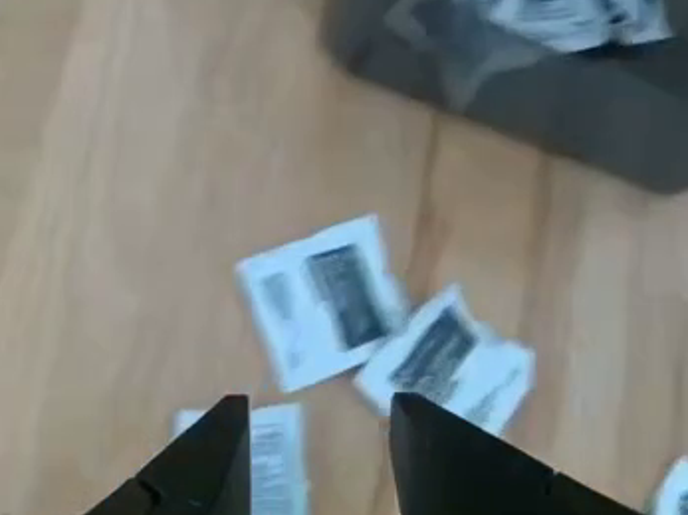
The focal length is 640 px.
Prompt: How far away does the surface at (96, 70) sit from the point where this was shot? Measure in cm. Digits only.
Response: 22.6

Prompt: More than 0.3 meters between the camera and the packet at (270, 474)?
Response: no

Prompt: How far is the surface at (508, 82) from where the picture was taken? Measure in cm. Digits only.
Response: 24.1

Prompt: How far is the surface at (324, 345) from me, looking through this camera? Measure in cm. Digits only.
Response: 22.4

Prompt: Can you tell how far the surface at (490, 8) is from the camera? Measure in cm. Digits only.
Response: 27.2

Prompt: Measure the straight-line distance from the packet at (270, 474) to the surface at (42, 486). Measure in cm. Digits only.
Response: 7.3

